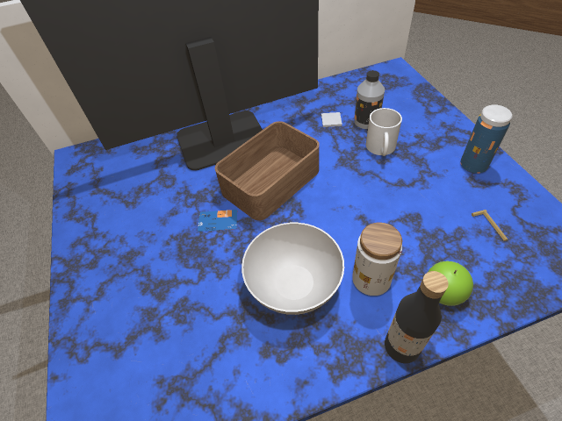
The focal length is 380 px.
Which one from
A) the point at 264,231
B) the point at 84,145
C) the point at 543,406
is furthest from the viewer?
the point at 543,406

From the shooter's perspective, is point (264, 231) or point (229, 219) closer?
point (264, 231)

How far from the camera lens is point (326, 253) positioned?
74.2 centimetres

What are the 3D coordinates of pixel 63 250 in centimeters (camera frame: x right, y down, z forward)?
(-47.2, 8.7, 83.4)

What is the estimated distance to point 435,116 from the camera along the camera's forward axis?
1029 millimetres

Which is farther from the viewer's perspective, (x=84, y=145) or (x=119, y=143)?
(x=84, y=145)

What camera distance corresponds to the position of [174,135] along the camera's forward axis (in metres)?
1.052

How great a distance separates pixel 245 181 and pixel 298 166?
0.499ft

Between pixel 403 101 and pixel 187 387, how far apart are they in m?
0.897

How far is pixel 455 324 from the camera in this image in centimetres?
67.7

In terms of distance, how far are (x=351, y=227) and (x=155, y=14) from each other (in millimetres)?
577

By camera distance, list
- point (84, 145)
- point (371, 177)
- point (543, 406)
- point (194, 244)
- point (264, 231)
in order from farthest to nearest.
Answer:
point (543, 406) > point (84, 145) > point (371, 177) > point (194, 244) > point (264, 231)

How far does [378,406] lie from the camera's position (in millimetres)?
1216

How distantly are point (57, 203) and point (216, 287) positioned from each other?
476 millimetres

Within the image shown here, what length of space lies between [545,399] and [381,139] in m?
1.000

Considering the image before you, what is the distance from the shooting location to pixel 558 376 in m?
1.235

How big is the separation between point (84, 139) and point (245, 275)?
676 millimetres

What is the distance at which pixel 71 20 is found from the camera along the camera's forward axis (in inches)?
27.43

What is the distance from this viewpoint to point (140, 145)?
3.400 ft

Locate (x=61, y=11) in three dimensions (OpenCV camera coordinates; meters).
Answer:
(-0.389, -0.353, 0.682)

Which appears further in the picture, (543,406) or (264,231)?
(543,406)

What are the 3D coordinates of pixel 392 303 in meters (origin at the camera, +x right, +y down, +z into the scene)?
(0.207, 0.173, 0.708)

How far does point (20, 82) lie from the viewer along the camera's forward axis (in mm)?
894
